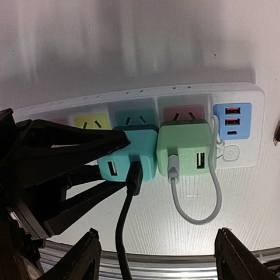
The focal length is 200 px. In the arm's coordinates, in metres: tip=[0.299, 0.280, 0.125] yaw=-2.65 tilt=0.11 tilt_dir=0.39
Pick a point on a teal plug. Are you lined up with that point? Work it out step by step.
Teal plug: at (130, 153)
Where the gripper would land: (168, 136)
Offset right in the picture ≈ -0.022 m
Offset up in the picture ≈ 0.022 m (measured parallel to the ground, though from here the point appears below the landing spot)
Picture right, in the arm's axes = (cos(yaw), sin(yaw)) = (cos(-2.65), sin(-2.65)) = (-0.882, -0.472)
Picture up, in the arm's axes = (-sin(yaw), cos(yaw)) = (0.472, -0.882)
Move = offset right * picture right + offset up * picture up = -0.022 * (-0.882, -0.472) + 0.022 * (0.472, -0.882) = (0.030, -0.009) m
Target = tip + move = (0.299, 0.280) + (0.030, -0.009) = (0.329, 0.271) m
Distance to move = sqrt(0.030^2 + (-0.009)^2) = 0.031 m
Lined up (within 0.02 m)? 0.031 >= 0.02, so no
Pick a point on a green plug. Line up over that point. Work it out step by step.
Green plug: at (187, 148)
Where the gripper would land: (168, 136)
Offset right in the picture ≈ 0.015 m
Offset up in the picture ≈ 0.026 m (measured parallel to the ground, though from here the point appears below the landing spot)
Picture right, in the arm's axes = (cos(yaw), sin(yaw)) = (cos(-2.65), sin(-2.65)) = (-0.882, -0.472)
Picture up, in the arm's axes = (-sin(yaw), cos(yaw)) = (0.472, -0.882)
Move = offset right * picture right + offset up * picture up = 0.015 * (-0.882, -0.472) + 0.026 * (0.472, -0.882) = (-0.001, -0.030) m
Target = tip + move = (0.299, 0.280) + (-0.001, -0.030) = (0.298, 0.250) m
Distance to move = sqrt((-0.001)^2 + (-0.030)^2) = 0.030 m
Lined up before the move (within 0.02 m)? 0.030 >= 0.02, so no
